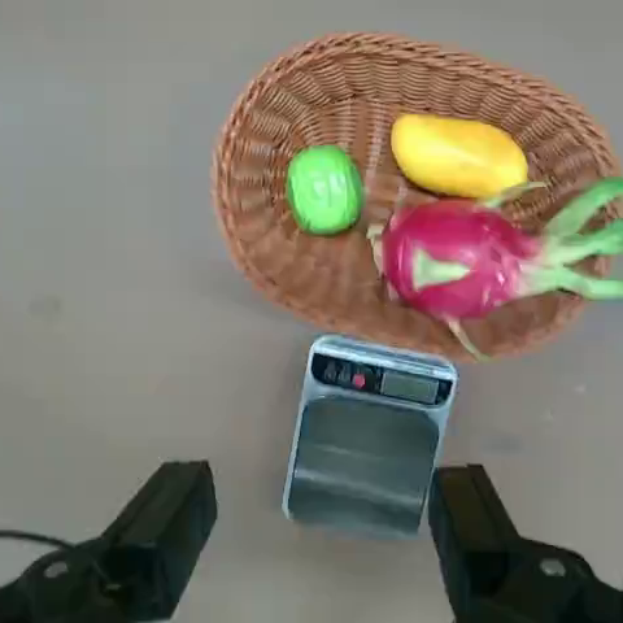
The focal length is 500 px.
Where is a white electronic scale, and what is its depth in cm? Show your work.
Pixel: (369, 439)
Opposite edges: (295, 424), (440, 453)
Size in pixels = √((440 - 295)² + (453 - 424)²) = 148 px
Real size ≈ 14.9 cm
Distance from the camera = focal length × real size / size in pixels = 500 × 14.9 / 148 = 50.3 cm
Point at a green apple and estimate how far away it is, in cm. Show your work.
Pixel: (325, 188)
Opposite edges: (325, 146), (325, 235)
Size in pixels = 235 - 146 = 89 px
Real size ≈ 7.3 cm
Distance from the camera = focal length × real size / size in pixels = 500 × 7.3 / 89 = 41.0 cm
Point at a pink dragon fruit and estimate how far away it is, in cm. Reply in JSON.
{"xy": [458, 260], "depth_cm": 37.0}
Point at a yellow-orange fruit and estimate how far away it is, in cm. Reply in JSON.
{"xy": [456, 156], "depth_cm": 41.0}
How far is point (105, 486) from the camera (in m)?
0.550
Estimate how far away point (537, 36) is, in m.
0.454
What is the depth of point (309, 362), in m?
0.497
